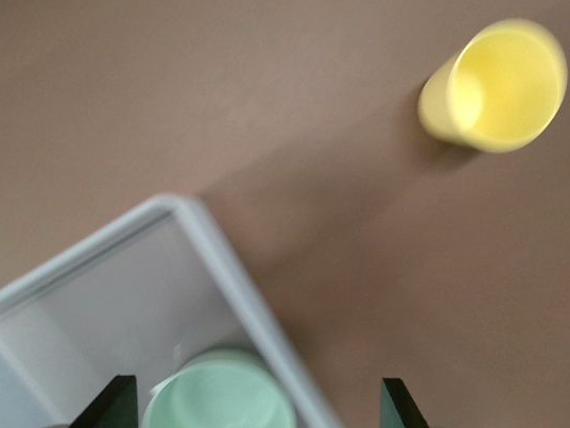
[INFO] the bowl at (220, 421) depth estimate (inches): 14.6
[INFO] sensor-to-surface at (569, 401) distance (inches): 15.5
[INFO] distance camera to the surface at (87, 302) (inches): 13.8
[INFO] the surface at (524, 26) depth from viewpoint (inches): 13.2
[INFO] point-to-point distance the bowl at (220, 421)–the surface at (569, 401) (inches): 13.4
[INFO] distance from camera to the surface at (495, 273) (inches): 14.5
